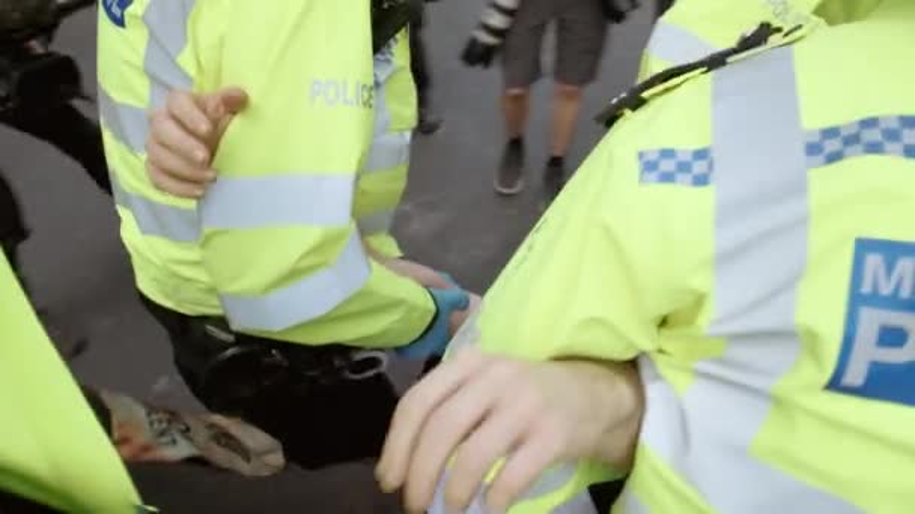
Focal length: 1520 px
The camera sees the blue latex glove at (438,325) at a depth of 158.4 centimeters.
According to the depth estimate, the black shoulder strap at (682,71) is 109.9 centimeters from the camera.
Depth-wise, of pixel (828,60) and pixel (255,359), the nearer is pixel (828,60).
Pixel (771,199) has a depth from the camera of 100.1 centimeters.
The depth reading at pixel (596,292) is 103.1 centimeters.
